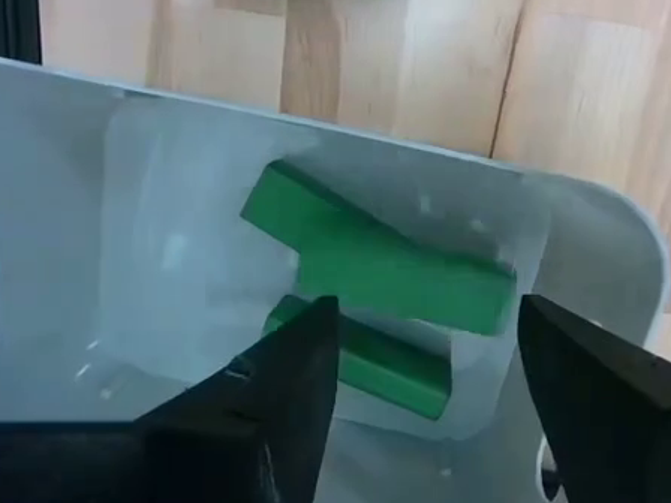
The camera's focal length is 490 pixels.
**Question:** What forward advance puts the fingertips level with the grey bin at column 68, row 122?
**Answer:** roughly 7.7 centimeters

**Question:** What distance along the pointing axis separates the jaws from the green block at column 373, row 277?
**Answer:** roughly 5.5 centimeters

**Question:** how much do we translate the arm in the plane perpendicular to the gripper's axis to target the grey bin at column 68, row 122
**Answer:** left by 12.5 centimeters, then up by 3.4 centimeters

